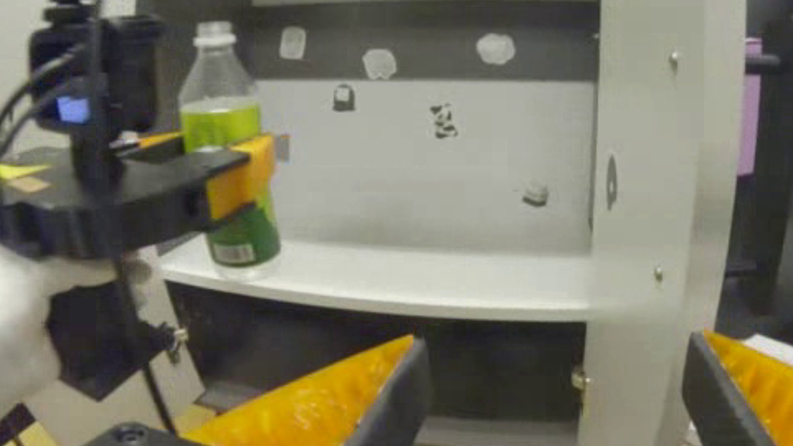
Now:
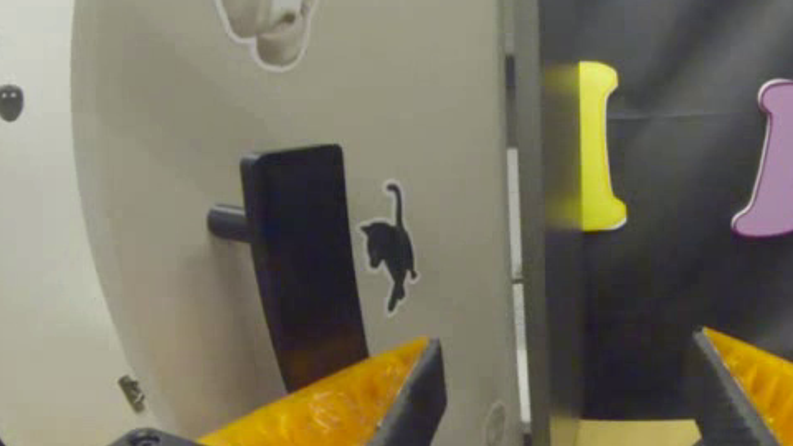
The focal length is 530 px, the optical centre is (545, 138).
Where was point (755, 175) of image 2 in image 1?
hidden
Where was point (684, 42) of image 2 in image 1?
hidden
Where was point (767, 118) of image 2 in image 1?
hidden
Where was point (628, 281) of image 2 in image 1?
hidden
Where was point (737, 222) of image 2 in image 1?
hidden
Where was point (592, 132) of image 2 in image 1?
hidden
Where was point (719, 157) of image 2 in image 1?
hidden
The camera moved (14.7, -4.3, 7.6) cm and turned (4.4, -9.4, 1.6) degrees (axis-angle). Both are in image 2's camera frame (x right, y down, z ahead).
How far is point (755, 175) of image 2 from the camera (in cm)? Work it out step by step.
Same point in image 1: hidden, so can't triangulate
Estimated depth: about 80.7 cm
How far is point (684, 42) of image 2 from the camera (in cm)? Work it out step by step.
Same point in image 1: hidden, so can't triangulate
Estimated depth: about 80.4 cm
